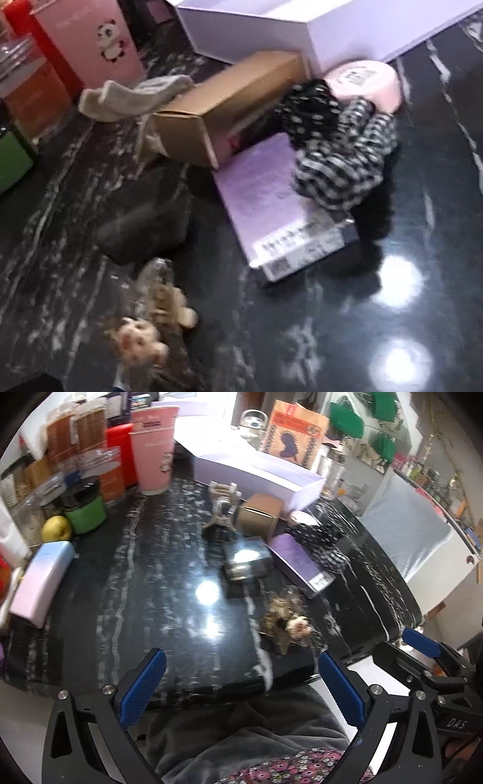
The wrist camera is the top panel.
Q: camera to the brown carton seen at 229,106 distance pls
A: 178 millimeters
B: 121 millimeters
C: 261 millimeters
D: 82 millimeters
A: C
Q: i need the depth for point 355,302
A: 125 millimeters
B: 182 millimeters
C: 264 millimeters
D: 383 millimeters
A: B
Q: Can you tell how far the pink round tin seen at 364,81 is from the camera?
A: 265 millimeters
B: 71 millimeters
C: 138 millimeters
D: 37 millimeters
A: A
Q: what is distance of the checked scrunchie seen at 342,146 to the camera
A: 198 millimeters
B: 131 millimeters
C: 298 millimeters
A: A
